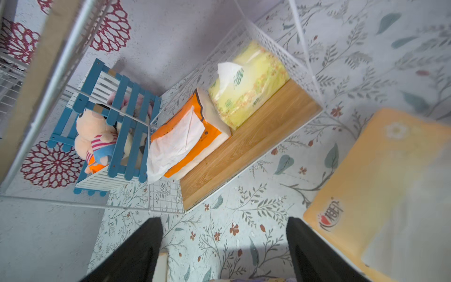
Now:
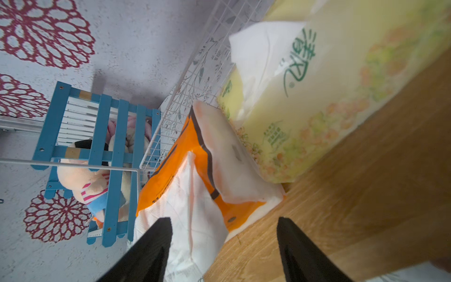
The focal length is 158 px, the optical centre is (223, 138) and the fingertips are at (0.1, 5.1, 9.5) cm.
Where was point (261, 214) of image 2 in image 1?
[218, 143]
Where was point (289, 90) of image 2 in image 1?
[234, 87]
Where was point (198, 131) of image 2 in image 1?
[198, 98]
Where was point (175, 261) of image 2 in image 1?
[176, 153]
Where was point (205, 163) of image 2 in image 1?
[199, 110]
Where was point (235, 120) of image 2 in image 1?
[214, 98]
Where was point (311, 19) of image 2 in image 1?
[244, 65]
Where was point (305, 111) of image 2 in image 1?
[238, 95]
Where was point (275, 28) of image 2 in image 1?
[233, 65]
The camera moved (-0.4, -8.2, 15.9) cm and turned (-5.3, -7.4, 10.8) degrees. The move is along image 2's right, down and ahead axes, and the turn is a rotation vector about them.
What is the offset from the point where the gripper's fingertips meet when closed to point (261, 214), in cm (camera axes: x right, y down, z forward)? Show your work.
In image 1: (218, 143)
Lens distortion: small
Corrected for the turn = (218, 143) rotated by (5.3, 7.4, -10.8) degrees = (238, 127)
Disparity in y = 127 - 214 = -87 px
Pixels from centre = 127 - 138 = -11 px
Depth = (focal length * move down - pixels from centre * move ahead) / disparity = (158 * (-8.2) - (-11) * 15.9) / (-87) = (-1295.6 - (-174.9)) / (-87) = -1120.7 / (-87) = 12.9 cm
Right of the camera: about 3.1 cm
Down from the camera: about 5.8 cm
From the fingertips = (right, down, depth) - fingertips = (3.1, 5.8, 12.9) - (0.1, 5.1, 9.5) = (3.0, 0.7, 3.4) cm
If I closed now, would that point be between the fingertips? no
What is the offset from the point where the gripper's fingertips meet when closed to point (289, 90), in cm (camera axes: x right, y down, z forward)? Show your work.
In image 1: (234, 87)
Lens distortion: small
Corrected for the turn = (234, 87) rotated by (5.3, 7.4, -10.8) degrees = (244, 66)
Disparity in x = 244 - 289 = -45 px
Pixels from centre = 244 - 223 = 21 px
Depth = (focal length * move right - pixels from centre * move ahead) / disparity = (158 * (-0.4) - 21 * 15.9) / (-45) = (-63.2 - 333.9) / (-45) = -397.1 / (-45) = 8.8 cm
Right of the camera: about 3.7 cm
Down from the camera: about -2.5 cm
From the fingertips = (right, down, depth) - fingertips = (3.7, -2.5, 8.8) - (0.1, 5.1, 9.5) = (3.6, -7.6, -0.7) cm
If I closed now, would that point be between the fingertips? no
